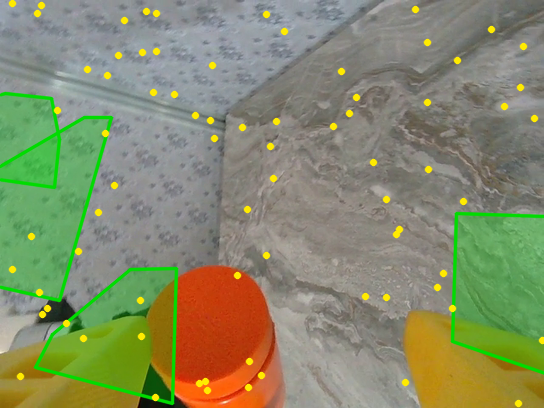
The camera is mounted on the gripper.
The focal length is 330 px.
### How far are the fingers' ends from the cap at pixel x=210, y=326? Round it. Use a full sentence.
The distance from the fingertips to the cap at pixel x=210, y=326 is 5 centimeters.

